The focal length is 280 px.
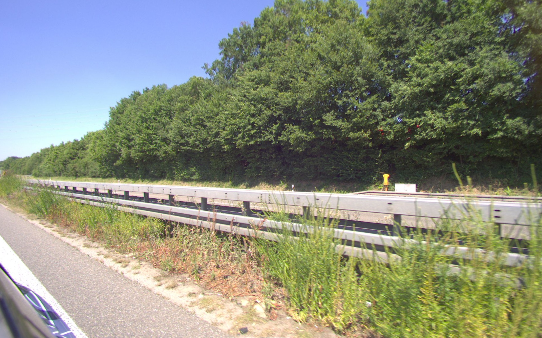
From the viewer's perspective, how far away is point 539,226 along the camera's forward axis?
96.3 inches

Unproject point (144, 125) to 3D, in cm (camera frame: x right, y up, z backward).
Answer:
(-2108, 716, -4859)

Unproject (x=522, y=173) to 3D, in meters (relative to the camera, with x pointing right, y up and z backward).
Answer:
(18.17, -0.35, -20.05)

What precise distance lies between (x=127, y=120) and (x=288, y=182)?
39.7 m

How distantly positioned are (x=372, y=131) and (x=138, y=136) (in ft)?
129

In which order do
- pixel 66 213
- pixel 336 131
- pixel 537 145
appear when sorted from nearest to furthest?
pixel 66 213 < pixel 537 145 < pixel 336 131

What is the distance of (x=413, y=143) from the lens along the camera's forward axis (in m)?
22.3

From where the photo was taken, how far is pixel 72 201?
34.3 ft

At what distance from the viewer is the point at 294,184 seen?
31.4 m

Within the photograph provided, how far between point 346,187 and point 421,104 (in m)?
9.63

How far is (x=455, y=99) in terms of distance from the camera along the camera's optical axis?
63.9 feet

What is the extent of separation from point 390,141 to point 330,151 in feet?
18.7

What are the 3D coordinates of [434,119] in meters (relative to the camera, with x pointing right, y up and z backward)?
(12.23, 3.48, -20.51)

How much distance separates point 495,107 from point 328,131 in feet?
38.7

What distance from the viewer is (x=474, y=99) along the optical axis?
20433mm

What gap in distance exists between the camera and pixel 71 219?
357 inches

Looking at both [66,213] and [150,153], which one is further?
[150,153]

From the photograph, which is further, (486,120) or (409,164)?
(409,164)

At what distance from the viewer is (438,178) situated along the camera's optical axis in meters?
23.0

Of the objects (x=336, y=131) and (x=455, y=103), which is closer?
(x=455, y=103)

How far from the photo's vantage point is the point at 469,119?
63.7 ft

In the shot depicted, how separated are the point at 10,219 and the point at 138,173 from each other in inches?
2026

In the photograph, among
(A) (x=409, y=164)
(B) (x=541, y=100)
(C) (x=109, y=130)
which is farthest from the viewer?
(C) (x=109, y=130)
